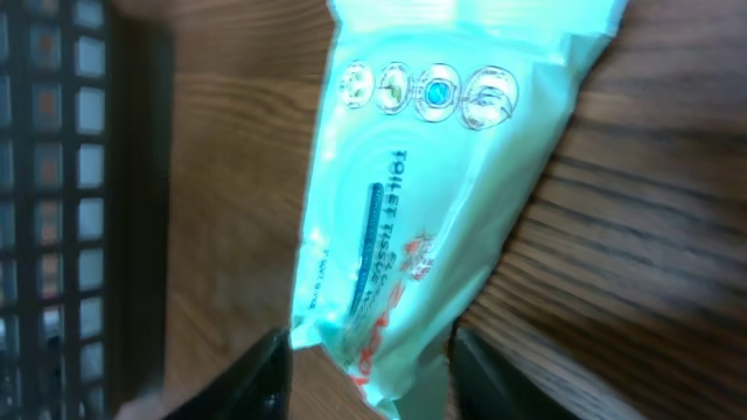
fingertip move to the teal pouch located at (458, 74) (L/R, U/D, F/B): 0.021 m right, then 0.063 m up, then 0.026 m forward.
